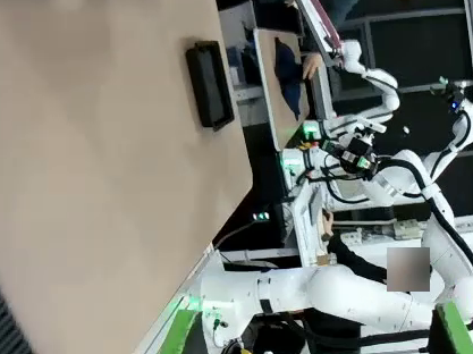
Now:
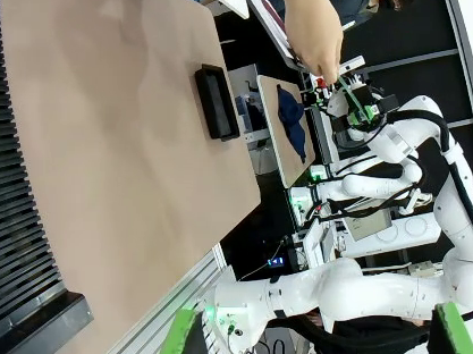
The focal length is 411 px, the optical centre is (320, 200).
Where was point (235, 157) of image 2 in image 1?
[228, 143]
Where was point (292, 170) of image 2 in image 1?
[285, 130]
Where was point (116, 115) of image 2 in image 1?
[89, 129]
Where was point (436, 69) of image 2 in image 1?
[441, 27]
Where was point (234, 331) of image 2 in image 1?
[219, 324]
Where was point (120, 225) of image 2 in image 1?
[97, 265]
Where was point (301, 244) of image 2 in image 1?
[289, 209]
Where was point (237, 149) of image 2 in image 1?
[231, 133]
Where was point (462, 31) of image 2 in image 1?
out of view
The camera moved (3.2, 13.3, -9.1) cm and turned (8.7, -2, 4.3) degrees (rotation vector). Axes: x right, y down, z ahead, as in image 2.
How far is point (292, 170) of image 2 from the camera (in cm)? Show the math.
Same point in image 1: (285, 130)
Lens distortion: small
Without the rotation = (285, 130) rotated by (-8.7, 2, -4.3) degrees = (297, 195)
Shift in y = 195 - 170 = 25 px
Pixels from centre = 195 - 200 = -5 px
Depth = (focal length * move down - pixels from centre * move ahead) / shift = (411 * 13.3 - (-5) * (-9.1)) / 25 = (5466.3 - 45.5) / 25 = 5420.8 / 25 = 216.8 cm
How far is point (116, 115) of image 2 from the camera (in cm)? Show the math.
Same point in image 1: (89, 129)
Lens distortion: too large to triangulate
Depth by eye: about 56.9 cm
